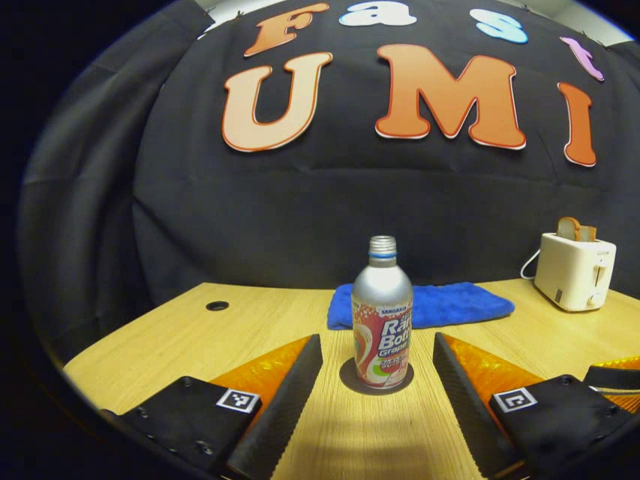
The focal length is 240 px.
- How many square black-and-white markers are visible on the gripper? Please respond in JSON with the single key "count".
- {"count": 2}
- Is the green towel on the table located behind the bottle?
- The towel behind the bottle is blue, not green.
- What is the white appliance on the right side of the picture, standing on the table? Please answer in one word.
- Toaster
- Which is at less depth: the dark round coaster seen at [351, 377] or the spot at pixel [454, 153]? Answer in a sentence.
- Of the two, the dark round coaster seen at [351, 377] and the spot at pixel [454, 153], the one nearest the camera is the dark round coaster seen at [351, 377].
- For my depth test, please say which of the printed label seen at [382, 316] and the spot at pixel [351, 113] is the farther object. Answer in a sentence.
- Of the pair the printed label seen at [382, 316] and the spot at pixel [351, 113], the one farther out is the spot at pixel [351, 113].
- Tell me the distance between the camera and the spot at pixel [509, 253]. (Unit: cm) Answer in a sentence.
- The z-distance from the camera to the spot at pixel [509, 253] is 44.9 centimetres.
